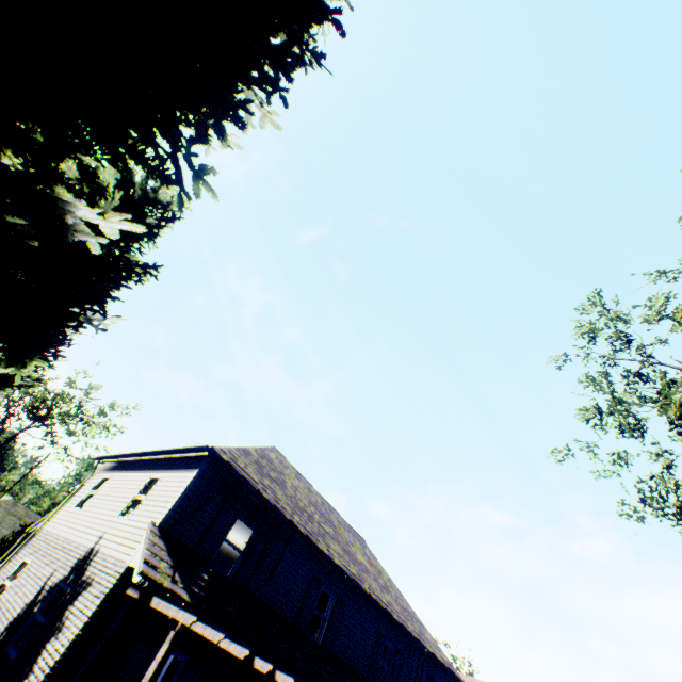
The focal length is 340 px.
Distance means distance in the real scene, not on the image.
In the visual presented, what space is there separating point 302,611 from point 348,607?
2768mm

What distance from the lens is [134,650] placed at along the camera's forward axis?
334 inches

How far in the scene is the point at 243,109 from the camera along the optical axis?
2.42 m

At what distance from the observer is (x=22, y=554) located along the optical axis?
13.5m

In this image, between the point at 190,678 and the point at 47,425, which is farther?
the point at 47,425

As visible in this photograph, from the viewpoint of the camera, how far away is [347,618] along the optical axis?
1393cm

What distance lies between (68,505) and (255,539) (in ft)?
31.8

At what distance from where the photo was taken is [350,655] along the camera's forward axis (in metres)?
13.6

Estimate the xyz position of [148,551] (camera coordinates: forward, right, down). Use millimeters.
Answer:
(8562, -4830, 5285)

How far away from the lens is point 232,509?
1127 centimetres

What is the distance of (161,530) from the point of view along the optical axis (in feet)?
31.3

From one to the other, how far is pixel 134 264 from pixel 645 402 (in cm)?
1908

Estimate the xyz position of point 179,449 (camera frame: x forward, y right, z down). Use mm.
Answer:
(11812, -5592, 3747)

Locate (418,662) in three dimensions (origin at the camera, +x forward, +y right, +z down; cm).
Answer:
(1662, 377, 1566)

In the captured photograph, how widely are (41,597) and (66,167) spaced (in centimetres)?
1199

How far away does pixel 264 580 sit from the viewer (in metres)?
11.6

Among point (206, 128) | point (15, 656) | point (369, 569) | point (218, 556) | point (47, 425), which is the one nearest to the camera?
point (206, 128)

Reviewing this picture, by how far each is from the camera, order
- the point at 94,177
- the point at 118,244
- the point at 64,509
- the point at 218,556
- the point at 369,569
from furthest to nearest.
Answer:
the point at 218,556, the point at 369,569, the point at 64,509, the point at 118,244, the point at 94,177

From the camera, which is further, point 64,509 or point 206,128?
point 64,509

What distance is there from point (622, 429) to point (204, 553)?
16424 millimetres

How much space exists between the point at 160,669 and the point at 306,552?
24.6 feet

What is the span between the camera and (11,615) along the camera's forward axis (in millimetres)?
10164

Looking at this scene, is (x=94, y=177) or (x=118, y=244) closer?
(x=94, y=177)
